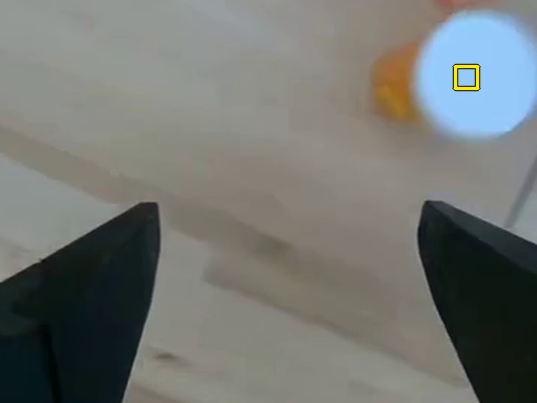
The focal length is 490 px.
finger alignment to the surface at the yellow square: Right: 7 centimeters, up: 1 centimeter.
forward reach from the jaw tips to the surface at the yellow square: 8 centimeters.
